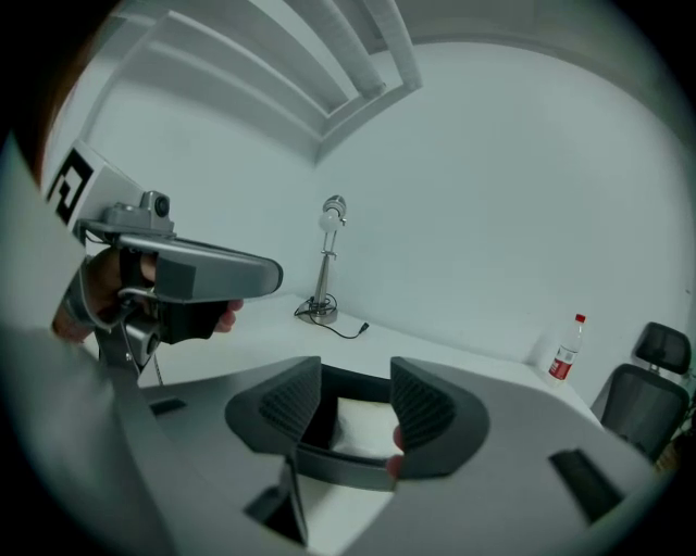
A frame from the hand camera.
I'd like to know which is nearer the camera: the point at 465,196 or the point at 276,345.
The point at 276,345.
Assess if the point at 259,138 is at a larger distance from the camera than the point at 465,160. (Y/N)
Y.
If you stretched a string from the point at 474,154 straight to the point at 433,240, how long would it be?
0.356 m.
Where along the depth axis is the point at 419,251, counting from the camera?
0.542 m.
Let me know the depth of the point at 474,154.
0.412 m.
